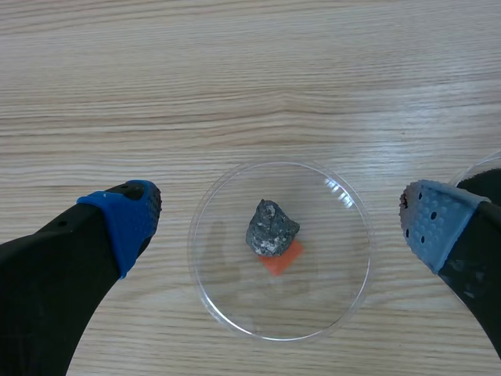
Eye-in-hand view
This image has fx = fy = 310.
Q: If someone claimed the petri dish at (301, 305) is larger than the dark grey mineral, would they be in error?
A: no
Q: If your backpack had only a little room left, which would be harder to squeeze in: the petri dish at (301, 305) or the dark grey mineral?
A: the petri dish
